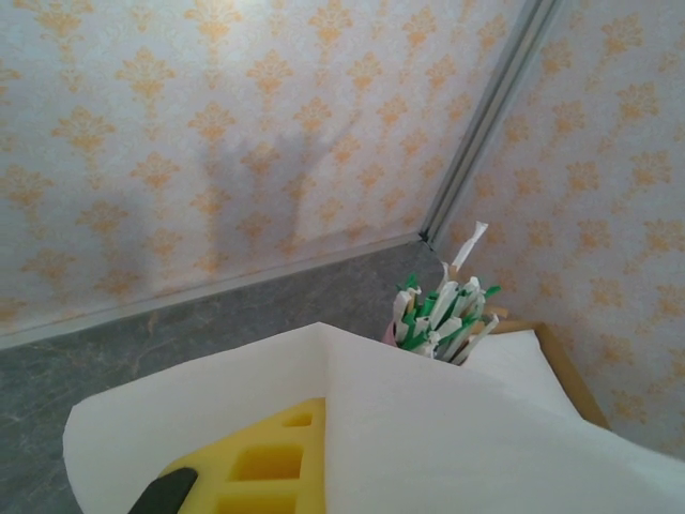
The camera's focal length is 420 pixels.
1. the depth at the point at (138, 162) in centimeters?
51.2 cm.
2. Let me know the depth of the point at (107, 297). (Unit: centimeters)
63.3 cm.
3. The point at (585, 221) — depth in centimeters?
66.4 cm.
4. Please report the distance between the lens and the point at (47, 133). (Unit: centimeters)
43.9 cm.
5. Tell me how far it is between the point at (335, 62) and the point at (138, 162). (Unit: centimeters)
28.1 cm.
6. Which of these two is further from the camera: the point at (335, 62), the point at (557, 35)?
The point at (557, 35).
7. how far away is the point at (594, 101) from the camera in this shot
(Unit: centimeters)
61.2 cm.
